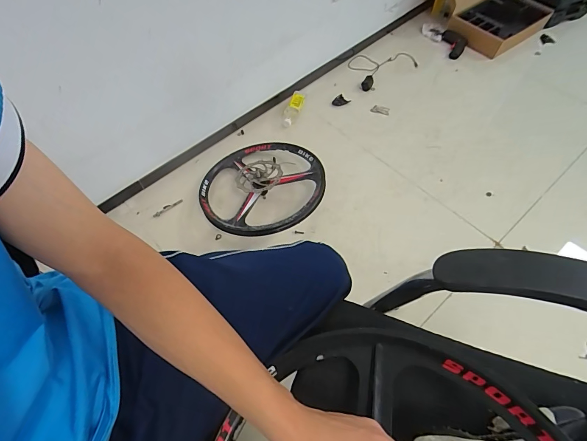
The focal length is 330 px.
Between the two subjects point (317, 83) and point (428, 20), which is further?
point (428, 20)

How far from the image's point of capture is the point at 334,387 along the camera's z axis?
0.45m

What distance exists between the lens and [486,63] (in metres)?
1.55

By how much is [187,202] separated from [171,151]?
0.20 metres

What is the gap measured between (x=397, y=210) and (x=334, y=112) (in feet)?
1.72

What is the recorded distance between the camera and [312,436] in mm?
304

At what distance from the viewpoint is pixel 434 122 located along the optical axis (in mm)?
1364

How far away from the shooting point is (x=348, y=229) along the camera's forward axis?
110.2 centimetres

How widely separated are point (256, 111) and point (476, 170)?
0.83 metres

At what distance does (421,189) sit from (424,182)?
3.3 cm

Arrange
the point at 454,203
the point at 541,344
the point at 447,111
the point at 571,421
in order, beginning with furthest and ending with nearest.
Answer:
the point at 447,111, the point at 454,203, the point at 541,344, the point at 571,421

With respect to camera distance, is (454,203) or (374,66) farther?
(374,66)

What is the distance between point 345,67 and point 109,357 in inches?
60.51

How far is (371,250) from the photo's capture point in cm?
103.8

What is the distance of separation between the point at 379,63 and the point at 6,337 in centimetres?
167.9

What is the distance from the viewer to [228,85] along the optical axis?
4.354 feet

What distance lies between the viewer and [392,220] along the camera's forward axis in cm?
112.4

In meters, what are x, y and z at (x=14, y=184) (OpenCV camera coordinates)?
(-0.203, -0.026, 0.221)

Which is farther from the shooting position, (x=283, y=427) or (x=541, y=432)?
(x=541, y=432)

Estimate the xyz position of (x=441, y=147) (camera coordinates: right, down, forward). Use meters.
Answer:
(0.539, -0.272, 1.315)

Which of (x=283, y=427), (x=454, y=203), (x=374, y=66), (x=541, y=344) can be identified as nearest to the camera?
(x=283, y=427)

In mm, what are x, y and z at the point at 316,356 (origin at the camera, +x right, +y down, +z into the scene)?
(28, 184, 462)

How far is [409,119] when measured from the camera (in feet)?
4.55
